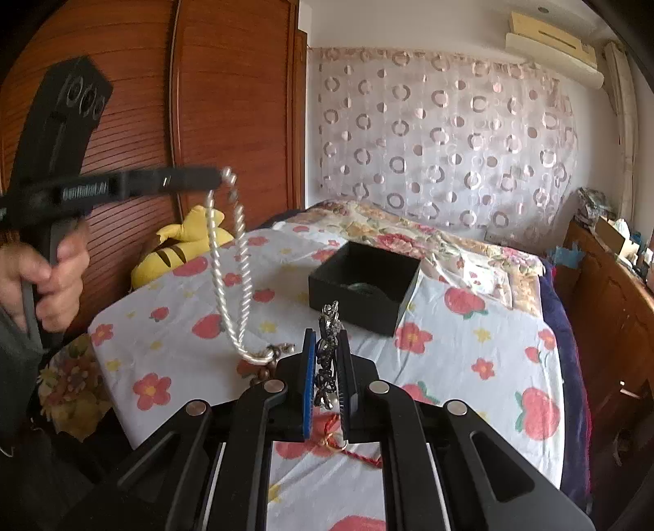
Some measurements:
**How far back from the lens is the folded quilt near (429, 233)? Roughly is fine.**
The folded quilt near (429, 233) sits about 51 in away.

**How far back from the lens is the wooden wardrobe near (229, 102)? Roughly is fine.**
The wooden wardrobe near (229, 102) sits about 33 in away.

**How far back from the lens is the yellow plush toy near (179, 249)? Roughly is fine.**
The yellow plush toy near (179, 249) sits about 28 in away.

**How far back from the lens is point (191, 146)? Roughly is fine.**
Point (191, 146) sits about 30 in away.

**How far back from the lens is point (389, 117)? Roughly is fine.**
Point (389, 117) sits about 68 in away.

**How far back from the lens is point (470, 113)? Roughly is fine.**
Point (470, 113) sits about 55 in away.

